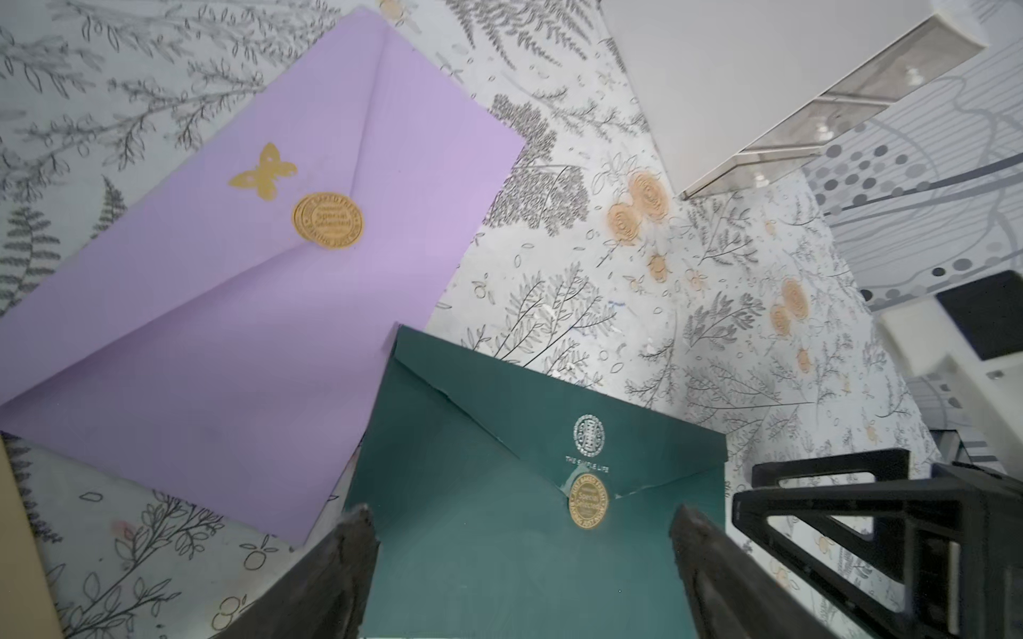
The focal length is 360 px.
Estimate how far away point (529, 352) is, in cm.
19.3
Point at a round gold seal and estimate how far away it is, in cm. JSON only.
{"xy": [328, 216], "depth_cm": 16.2}
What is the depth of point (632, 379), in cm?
22.2
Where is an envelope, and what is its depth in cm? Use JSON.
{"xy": [197, 349], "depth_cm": 13.0}
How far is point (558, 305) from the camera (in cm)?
20.9
